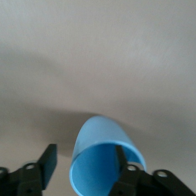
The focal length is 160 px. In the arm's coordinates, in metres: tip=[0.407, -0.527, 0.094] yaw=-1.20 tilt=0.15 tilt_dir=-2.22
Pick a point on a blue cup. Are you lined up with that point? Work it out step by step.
Blue cup: pixel (100, 163)
Spot straight below the gripper: (84, 130)
Gap right in the picture: about 0.022 m
Gap up in the picture: about -0.047 m
Picture right, in the arm's axes = (cos(yaw), sin(yaw)) = (cos(-1.20), sin(-1.20)) = (0.362, -0.932)
Picture up, in the arm's axes = (-sin(yaw), cos(yaw)) = (0.932, 0.362)
Move = gap right * picture right + gap up * picture up = 0.022 * (0.362, -0.932) + (-0.047) * (0.932, 0.362) = (-0.036, -0.038) m
New position = tip + move = (0.407, -0.527) + (-0.036, -0.038) = (0.371, -0.565) m
Length of the move = sqrt((-0.036)^2 + (-0.038)^2) = 0.052 m
Lined up (within 0.02 m)? 0.052 >= 0.02, so no
